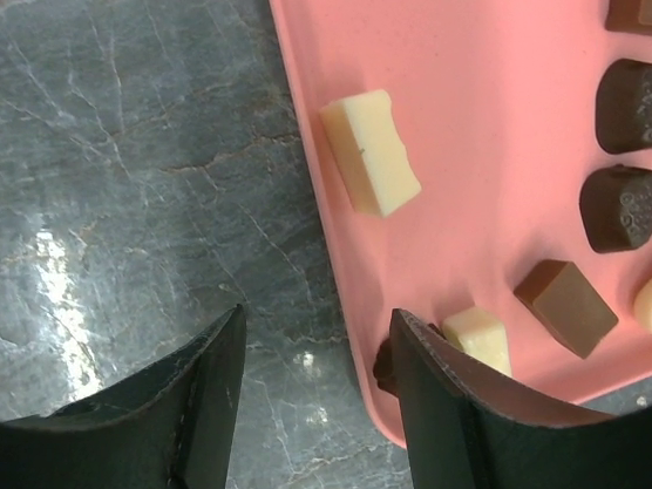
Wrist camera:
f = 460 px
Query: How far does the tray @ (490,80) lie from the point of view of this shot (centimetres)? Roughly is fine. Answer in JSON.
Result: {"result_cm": 16}
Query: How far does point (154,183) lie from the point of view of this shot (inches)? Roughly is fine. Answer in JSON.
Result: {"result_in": 6}
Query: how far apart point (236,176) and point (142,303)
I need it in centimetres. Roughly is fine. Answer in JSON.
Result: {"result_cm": 5}
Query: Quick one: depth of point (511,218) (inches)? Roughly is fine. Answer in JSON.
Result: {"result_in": 7}
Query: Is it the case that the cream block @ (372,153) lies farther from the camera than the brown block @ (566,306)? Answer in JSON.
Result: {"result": false}
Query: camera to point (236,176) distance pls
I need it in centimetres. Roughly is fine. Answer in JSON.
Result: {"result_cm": 15}
